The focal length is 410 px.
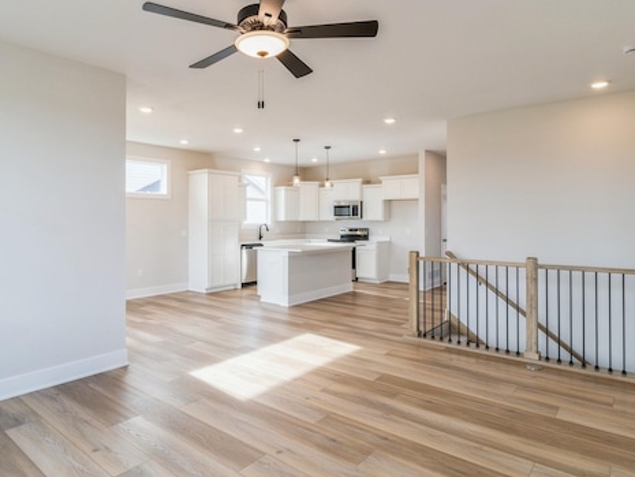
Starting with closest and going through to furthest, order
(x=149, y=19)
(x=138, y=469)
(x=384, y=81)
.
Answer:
(x=138, y=469) < (x=149, y=19) < (x=384, y=81)

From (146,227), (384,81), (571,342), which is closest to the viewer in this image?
(384,81)

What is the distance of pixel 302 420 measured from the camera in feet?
9.06

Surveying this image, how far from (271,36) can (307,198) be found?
24.9ft

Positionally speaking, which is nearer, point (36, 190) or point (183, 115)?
point (36, 190)

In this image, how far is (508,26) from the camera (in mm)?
2905

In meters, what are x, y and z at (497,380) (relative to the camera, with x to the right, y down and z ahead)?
(1.49, 1.18, 3.57)

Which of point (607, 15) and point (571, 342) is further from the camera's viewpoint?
point (571, 342)

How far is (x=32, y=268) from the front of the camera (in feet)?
9.89

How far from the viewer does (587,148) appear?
182 inches

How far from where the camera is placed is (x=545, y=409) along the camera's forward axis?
304 cm

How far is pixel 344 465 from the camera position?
2.28 m

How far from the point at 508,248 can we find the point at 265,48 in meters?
4.03

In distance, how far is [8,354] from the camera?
2.91m

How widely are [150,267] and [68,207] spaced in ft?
12.8

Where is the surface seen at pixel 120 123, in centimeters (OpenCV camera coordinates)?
(-181, -105, 356)

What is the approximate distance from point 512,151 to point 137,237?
18.8 feet

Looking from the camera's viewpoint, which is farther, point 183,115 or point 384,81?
point 183,115

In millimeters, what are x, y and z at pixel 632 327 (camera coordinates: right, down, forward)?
(3256, 915, 4543)

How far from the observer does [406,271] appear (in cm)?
898

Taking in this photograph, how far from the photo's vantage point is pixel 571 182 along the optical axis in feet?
15.5

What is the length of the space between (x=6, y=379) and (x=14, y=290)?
66cm

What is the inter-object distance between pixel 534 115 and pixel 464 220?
4.69 ft
